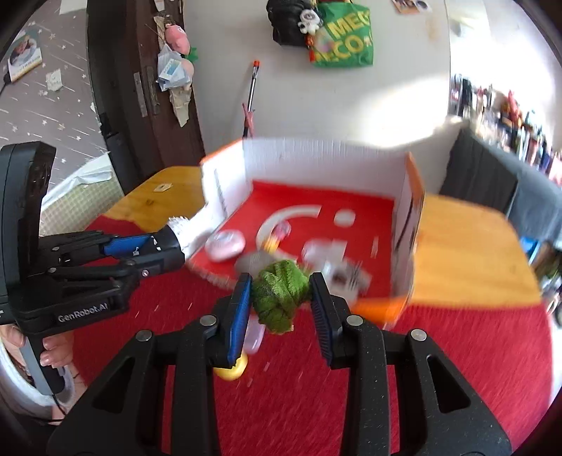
Query: In this image, which is closer: pixel (394, 274) or pixel (233, 340)? Answer in a sentence.
Result: Between pixel (394, 274) and pixel (233, 340), the lens is nearest to pixel (233, 340).
Query: what depth is pixel (230, 162) at
I need it in cm. Answer in a sentence.
Result: The camera sees pixel (230, 162) at a depth of 34.0 centimeters.
Query: Which sits closer to the camera, pixel (219, 241) or pixel (237, 354), in this frame? Answer in a sentence.
Result: Between pixel (219, 241) and pixel (237, 354), the lens is nearest to pixel (237, 354).
Query: Please report the distance between the lens and pixel (441, 88). I need it in cm. Answer in a sentence.
Result: Looking through the camera, pixel (441, 88) is about 74.0 centimeters away.
Query: Distance from pixel (237, 354) to pixel (233, 340)? I need it in cm. Answer in a sentence.
Result: The distance separating pixel (233, 340) and pixel (237, 354) is roughly 0.7 centimeters.
Query: need distance pixel (441, 88) to pixel (394, 274)
I need it in cm. Answer in a sentence.
Result: Pixel (441, 88) and pixel (394, 274) sit about 119.1 centimeters from each other.
Query: Checking: how far is pixel (351, 138) from my camera right now? I need it in cm. Answer in a sentence.
Result: Seen from the camera, pixel (351, 138) lies at a depth of 118.0 centimeters.
